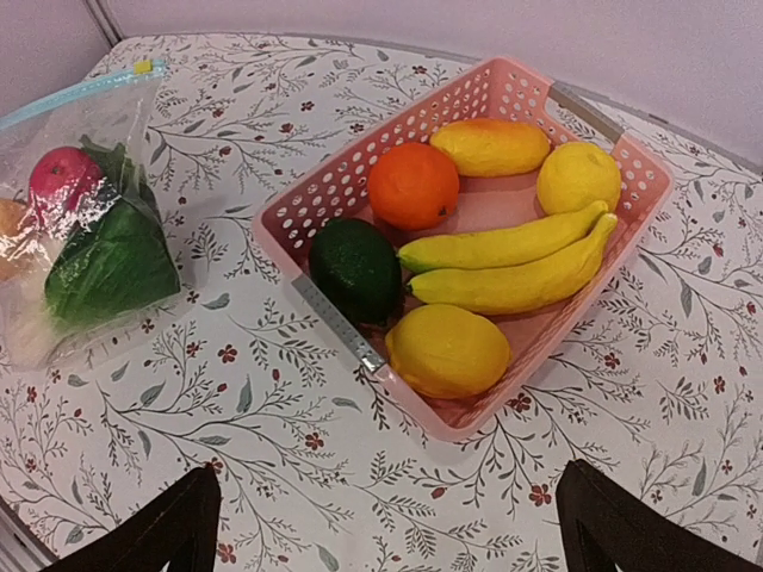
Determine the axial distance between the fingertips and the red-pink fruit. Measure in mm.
192
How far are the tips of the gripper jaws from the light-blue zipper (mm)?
321
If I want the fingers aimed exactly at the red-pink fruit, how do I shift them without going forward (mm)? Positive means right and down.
[-247, -61]
